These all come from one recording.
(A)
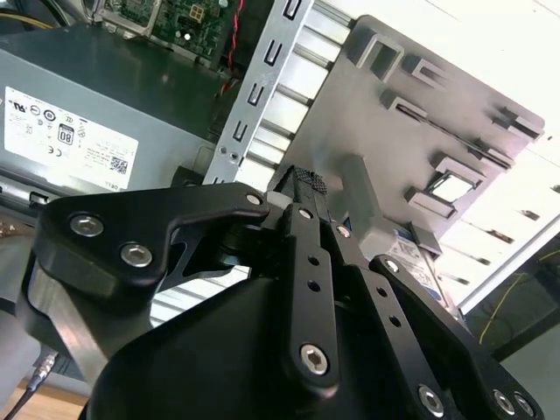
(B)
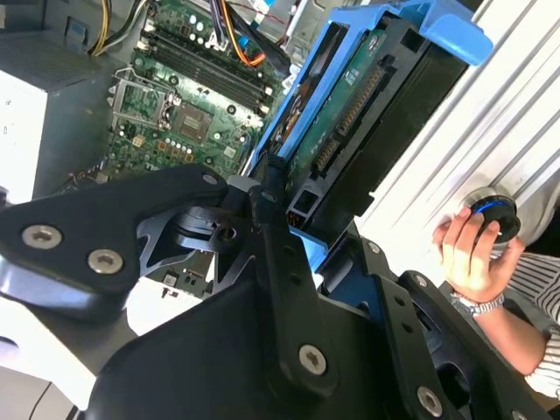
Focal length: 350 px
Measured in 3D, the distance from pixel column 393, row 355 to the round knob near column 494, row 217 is 44.5 cm.
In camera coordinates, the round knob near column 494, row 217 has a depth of 44.3 cm.
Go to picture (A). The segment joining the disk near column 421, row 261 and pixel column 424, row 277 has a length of 2.6 cm.
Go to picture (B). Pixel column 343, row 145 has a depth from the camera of 12.0 cm.
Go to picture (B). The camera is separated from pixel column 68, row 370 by 6.2 cm.
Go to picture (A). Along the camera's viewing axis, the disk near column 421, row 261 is 35.8 cm out.
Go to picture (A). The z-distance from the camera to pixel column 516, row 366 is 172.1 cm.
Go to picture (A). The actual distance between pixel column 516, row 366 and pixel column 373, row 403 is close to 216.5 cm.
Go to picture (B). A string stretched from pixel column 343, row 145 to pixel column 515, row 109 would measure 40.9 cm.
